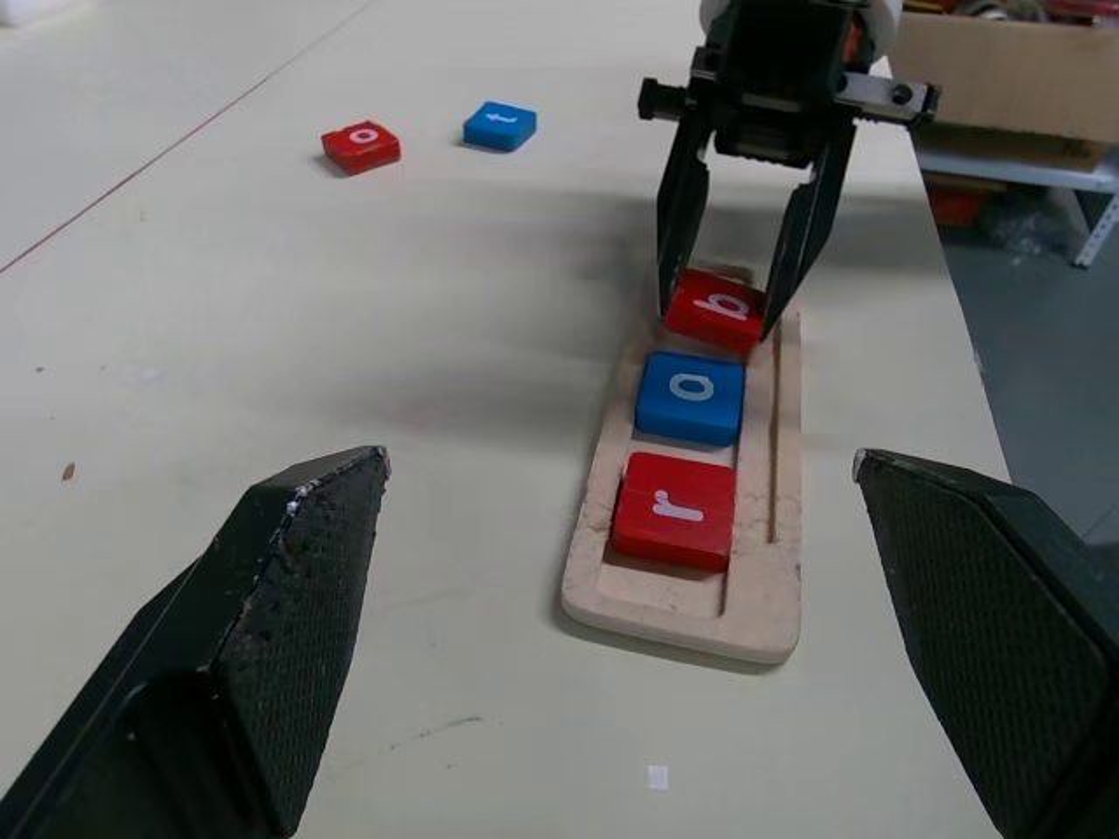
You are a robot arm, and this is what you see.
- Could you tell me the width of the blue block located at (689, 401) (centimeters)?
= 3.3
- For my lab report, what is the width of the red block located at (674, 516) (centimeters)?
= 3.3
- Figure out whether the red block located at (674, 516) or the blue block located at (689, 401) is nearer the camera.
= red block
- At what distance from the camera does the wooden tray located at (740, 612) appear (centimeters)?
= 18.6
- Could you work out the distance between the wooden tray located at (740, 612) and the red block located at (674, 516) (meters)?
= 0.032
